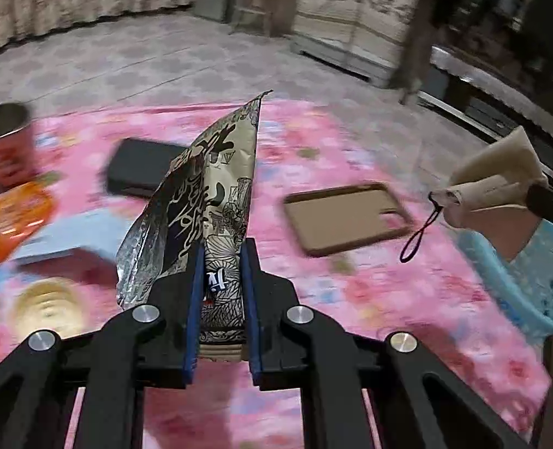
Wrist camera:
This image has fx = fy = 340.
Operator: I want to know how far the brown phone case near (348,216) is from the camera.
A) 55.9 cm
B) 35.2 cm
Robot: B) 35.2 cm
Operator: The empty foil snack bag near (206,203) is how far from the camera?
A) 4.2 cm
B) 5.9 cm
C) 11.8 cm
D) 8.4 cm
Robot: C) 11.8 cm
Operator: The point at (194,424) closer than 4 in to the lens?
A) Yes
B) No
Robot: B) No
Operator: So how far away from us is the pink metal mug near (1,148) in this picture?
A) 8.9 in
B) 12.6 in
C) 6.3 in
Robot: A) 8.9 in
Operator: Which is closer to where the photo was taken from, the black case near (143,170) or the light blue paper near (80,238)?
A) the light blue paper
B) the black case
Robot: A) the light blue paper
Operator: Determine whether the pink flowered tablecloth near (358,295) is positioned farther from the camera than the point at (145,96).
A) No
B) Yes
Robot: A) No
